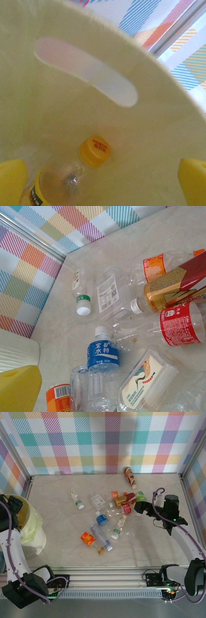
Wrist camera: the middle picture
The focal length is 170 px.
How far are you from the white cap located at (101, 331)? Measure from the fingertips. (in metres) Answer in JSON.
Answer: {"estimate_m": 0.275}
